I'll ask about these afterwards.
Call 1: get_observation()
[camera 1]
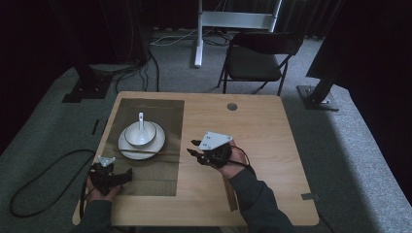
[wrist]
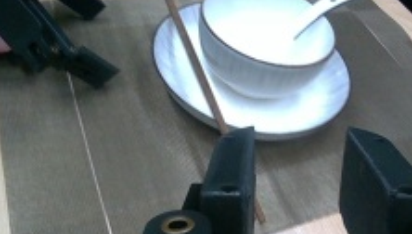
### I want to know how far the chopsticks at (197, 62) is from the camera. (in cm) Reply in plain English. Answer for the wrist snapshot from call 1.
33.9 centimetres or so.

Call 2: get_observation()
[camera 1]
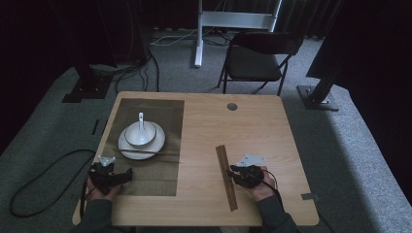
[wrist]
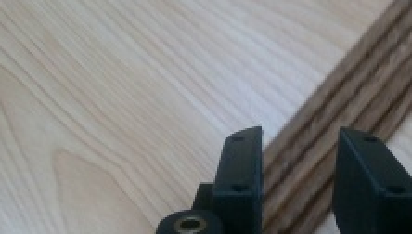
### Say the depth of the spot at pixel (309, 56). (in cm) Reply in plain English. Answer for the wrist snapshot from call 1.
It's roughly 34.0 centimetres from the lens.

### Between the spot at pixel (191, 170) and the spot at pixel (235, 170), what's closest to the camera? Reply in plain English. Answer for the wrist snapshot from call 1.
Closer: the spot at pixel (235, 170)

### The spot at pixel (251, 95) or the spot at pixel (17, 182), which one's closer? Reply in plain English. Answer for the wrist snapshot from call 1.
Should be the spot at pixel (17, 182).

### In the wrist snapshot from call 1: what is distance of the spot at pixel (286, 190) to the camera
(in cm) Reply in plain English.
Somewhere near 30.9 centimetres.

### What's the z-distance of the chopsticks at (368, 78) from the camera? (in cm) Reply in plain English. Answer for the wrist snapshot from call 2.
15.6 centimetres or so.

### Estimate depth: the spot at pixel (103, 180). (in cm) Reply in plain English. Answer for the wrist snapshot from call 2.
15.1 centimetres or so.

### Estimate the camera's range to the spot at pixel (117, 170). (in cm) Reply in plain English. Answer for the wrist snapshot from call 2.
About 15.3 centimetres.

